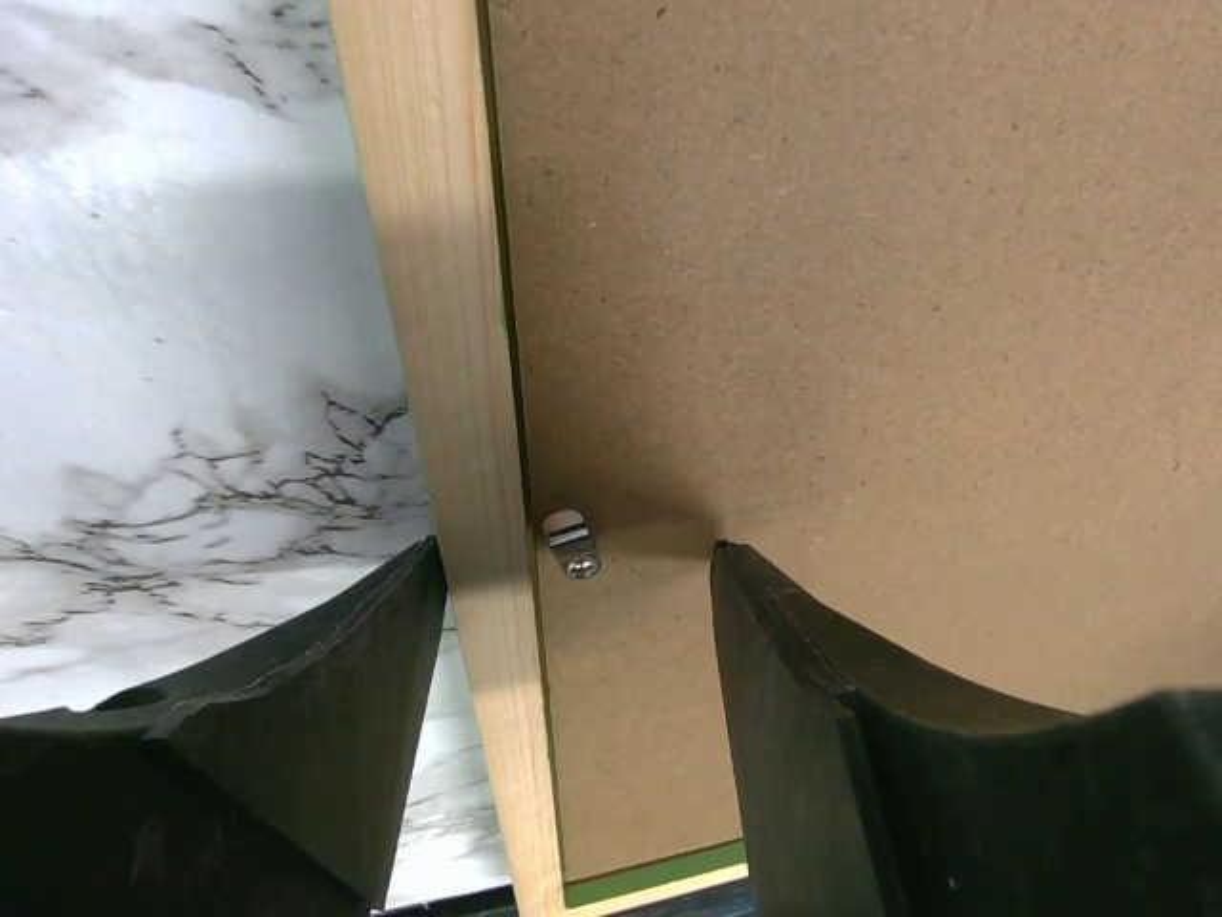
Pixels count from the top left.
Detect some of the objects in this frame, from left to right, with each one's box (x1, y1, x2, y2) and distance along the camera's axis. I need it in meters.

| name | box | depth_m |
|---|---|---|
| wooden frame | [330, 0, 745, 917] | 0.090 |
| small metal screw | [542, 510, 601, 581] | 0.151 |

